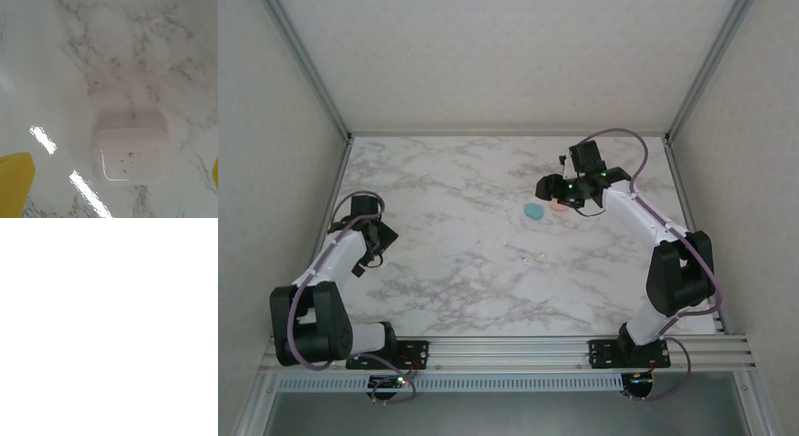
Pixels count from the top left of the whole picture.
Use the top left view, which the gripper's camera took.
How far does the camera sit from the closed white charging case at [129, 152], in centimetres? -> 12.5cm.
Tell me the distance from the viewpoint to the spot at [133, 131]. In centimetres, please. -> 13.1cm.
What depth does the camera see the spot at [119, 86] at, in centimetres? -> 13.9cm.
